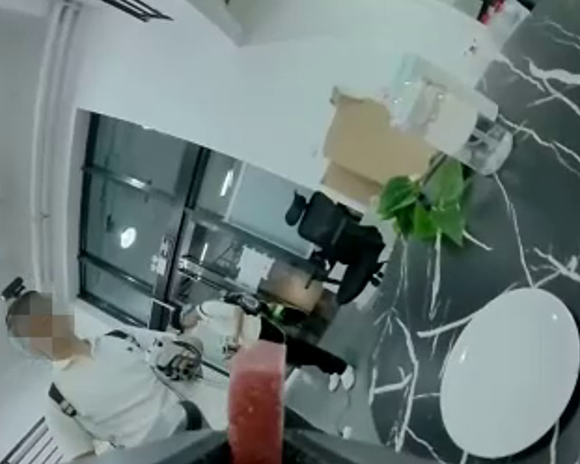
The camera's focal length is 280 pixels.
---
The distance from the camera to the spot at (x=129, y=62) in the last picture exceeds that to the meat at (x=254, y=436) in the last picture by 303 cm.
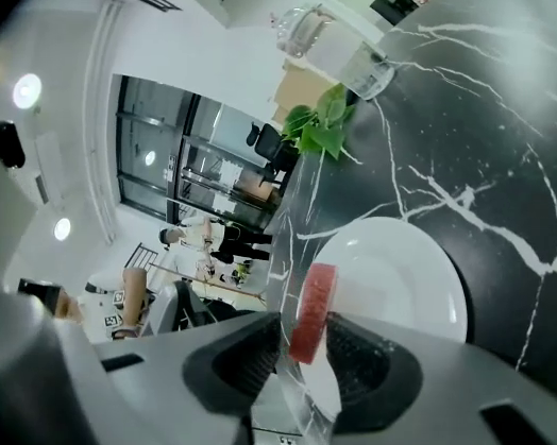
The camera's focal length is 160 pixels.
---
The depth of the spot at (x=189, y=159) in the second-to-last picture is 355 cm.
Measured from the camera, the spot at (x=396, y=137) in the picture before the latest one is 281 cm away.
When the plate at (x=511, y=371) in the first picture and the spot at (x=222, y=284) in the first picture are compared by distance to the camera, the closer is the plate at (x=511, y=371) in the first picture.
